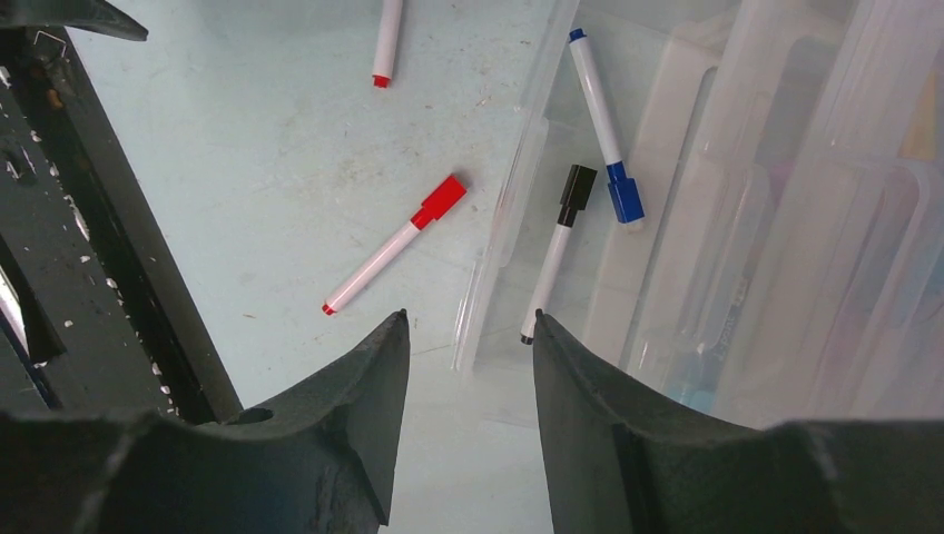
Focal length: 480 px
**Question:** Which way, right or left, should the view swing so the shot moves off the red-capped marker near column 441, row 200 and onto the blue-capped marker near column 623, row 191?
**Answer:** Right.

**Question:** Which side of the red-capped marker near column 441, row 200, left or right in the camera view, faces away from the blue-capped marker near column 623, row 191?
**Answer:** Left.

